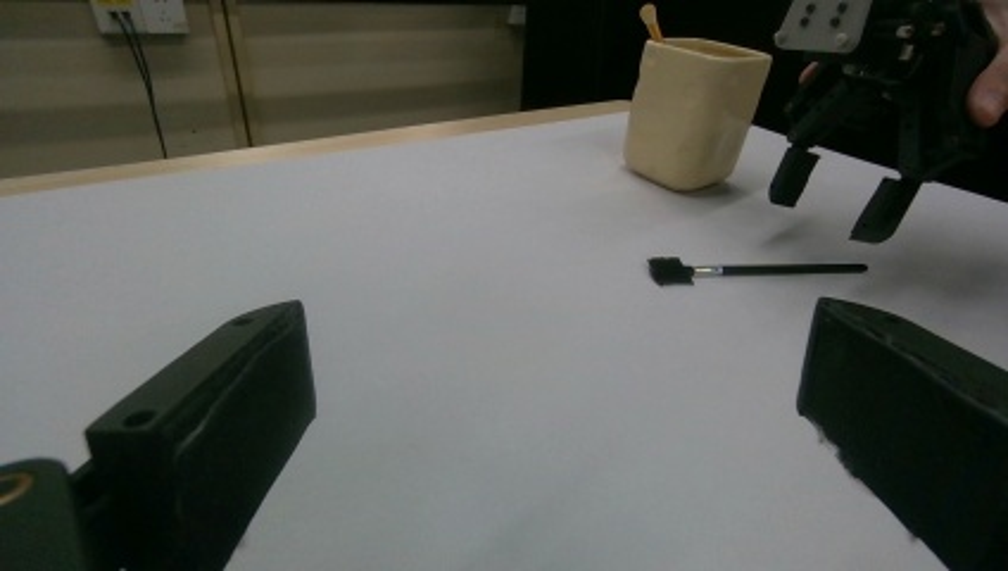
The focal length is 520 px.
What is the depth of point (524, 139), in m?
0.530
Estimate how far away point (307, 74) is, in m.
1.434
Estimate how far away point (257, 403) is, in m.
0.070
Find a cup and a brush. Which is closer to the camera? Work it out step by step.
Cup: at (702, 79), depth ≈ 38.9 cm
Brush: at (669, 272), depth ≈ 32.6 cm
Comparison: 32.6 < 38.9
Closer: brush
